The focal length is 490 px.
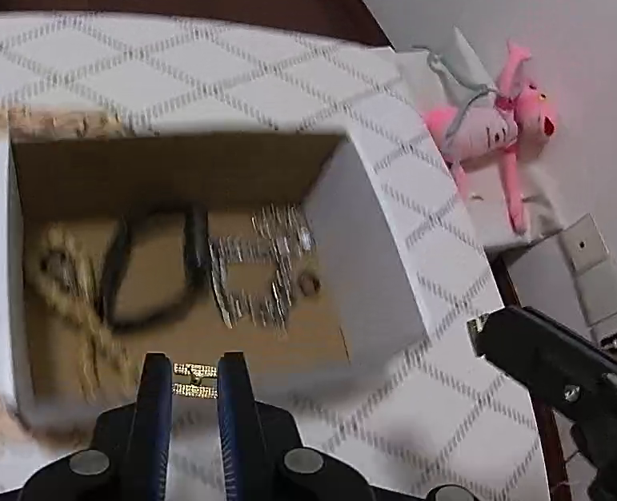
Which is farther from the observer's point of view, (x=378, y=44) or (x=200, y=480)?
(x=378, y=44)

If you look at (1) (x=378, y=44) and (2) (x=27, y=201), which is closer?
(2) (x=27, y=201)

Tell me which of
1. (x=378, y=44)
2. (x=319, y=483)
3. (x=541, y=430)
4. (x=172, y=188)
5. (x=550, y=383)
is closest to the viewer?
(x=319, y=483)

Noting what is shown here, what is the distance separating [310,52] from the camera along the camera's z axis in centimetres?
40.8

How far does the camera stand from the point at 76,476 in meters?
0.069

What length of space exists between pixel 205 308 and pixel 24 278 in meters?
0.096

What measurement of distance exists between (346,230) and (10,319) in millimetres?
180

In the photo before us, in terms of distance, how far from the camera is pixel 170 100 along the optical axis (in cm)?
31.7

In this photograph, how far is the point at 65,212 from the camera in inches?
9.28

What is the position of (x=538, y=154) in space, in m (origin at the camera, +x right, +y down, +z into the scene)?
(0.433, -0.167, 0.823)

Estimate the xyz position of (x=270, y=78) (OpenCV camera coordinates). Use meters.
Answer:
(-0.026, -0.134, 0.369)

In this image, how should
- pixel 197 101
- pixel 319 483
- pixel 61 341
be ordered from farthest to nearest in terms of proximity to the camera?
pixel 197 101 > pixel 61 341 > pixel 319 483

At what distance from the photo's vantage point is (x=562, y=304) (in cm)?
81.0

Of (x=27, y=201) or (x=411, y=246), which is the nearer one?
(x=27, y=201)

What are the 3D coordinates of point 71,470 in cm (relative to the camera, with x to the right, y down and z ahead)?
(-3.8, 3.8, 7.0)

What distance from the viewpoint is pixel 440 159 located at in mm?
403

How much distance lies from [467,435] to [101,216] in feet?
0.849

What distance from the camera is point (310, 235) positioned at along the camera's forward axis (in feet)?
0.992

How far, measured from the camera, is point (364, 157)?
256 millimetres

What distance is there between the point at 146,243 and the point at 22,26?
0.213m

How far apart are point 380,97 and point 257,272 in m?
0.219

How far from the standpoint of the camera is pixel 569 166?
2.534ft

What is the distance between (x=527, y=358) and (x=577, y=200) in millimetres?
761
